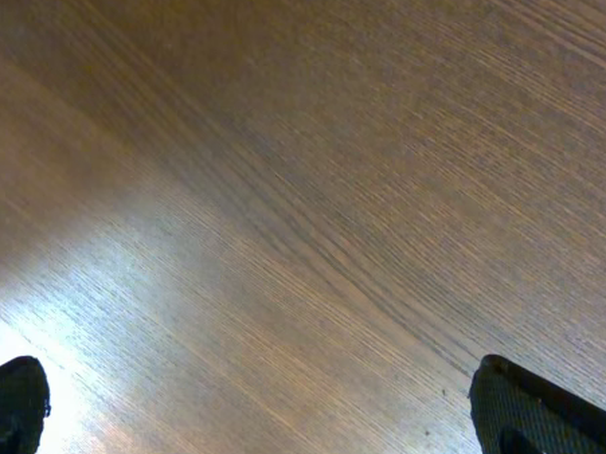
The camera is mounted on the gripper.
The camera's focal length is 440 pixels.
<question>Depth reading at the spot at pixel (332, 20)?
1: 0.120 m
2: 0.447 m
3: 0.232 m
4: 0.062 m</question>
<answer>3</answer>
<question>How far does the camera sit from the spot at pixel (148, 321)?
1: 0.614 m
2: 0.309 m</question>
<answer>2</answer>
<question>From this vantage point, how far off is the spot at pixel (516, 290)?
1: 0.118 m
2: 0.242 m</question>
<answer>2</answer>
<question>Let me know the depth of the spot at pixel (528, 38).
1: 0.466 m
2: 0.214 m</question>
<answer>2</answer>
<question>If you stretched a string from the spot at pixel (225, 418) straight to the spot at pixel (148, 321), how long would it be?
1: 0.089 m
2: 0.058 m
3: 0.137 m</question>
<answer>1</answer>
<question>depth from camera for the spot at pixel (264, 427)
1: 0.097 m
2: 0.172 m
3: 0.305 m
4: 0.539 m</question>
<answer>3</answer>
